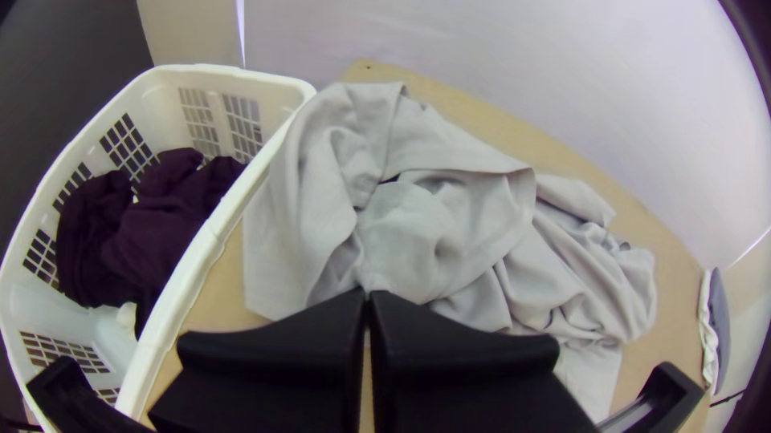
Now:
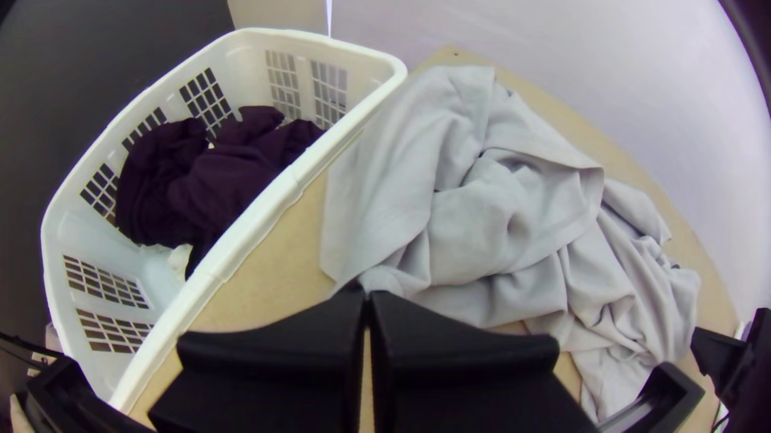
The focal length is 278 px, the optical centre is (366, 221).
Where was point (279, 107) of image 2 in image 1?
[199, 145]
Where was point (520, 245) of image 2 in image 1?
[451, 268]
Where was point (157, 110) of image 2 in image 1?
[80, 165]
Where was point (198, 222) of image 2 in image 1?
[136, 282]
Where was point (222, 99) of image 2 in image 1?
[142, 144]
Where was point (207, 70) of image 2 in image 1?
[124, 115]
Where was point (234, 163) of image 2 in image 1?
[157, 218]
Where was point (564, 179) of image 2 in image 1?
[491, 187]
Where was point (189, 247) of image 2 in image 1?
[134, 305]
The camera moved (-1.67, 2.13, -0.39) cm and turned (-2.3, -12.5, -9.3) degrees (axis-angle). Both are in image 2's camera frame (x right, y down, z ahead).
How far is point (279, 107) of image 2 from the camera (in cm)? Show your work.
In image 1: (199, 145)
Lens distortion: too large to triangulate
Depth ≈ 52.1 cm
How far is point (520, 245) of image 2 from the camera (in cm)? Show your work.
In image 1: (451, 268)
Lens distortion: too large to triangulate
Depth ≈ 17.1 cm
